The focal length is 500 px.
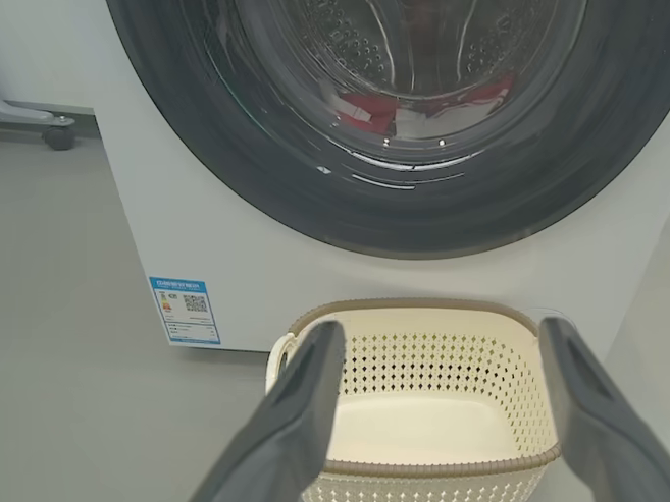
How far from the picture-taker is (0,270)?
2.207ft

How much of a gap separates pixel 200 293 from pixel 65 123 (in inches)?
21.74

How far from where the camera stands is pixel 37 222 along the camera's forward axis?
29.33 inches

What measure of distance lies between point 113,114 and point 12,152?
59.8 cm

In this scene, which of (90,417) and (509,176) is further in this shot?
(90,417)

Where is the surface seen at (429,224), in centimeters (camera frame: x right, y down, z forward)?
(7.2, -2.0, 37.5)

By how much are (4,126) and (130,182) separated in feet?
2.075

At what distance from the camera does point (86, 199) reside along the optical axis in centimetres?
78.9

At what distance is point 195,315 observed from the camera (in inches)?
20.38

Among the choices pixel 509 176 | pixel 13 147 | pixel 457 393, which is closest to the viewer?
pixel 509 176

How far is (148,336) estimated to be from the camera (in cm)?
60.4

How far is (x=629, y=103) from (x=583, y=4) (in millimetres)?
68

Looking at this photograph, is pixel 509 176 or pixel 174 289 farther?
pixel 174 289

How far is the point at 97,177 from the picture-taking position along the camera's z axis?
0.830 metres

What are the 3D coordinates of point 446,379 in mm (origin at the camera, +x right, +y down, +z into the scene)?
(109, 127, 480)

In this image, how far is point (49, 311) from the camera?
0.627m

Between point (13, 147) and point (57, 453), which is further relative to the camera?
point (13, 147)

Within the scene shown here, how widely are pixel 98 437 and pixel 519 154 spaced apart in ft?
1.519

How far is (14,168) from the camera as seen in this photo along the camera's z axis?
0.842 meters

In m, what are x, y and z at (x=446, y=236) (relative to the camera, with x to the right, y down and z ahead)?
(0.085, -0.011, 0.375)

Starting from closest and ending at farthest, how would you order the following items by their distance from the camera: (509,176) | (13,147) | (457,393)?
(509,176)
(457,393)
(13,147)

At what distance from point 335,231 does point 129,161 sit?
0.169m

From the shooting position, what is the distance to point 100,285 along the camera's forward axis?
2.160 feet
